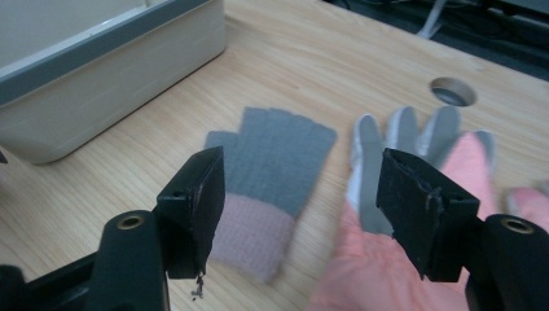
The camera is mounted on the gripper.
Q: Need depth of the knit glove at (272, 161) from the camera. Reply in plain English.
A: The knit glove at (272, 161) lies at roughly 24.3 centimetres from the camera.
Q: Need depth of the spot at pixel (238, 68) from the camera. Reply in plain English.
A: The spot at pixel (238, 68) lies at roughly 33.5 centimetres from the camera.
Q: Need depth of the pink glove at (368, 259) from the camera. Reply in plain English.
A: The pink glove at (368, 259) lies at roughly 16.8 centimetres from the camera.
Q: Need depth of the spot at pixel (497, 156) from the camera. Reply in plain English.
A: The spot at pixel (497, 156) lies at roughly 26.4 centimetres from the camera.
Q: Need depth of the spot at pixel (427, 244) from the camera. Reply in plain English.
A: The spot at pixel (427, 244) lies at roughly 7.2 centimetres from the camera.
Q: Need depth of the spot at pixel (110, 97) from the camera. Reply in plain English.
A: The spot at pixel (110, 97) lies at roughly 25.6 centimetres from the camera.
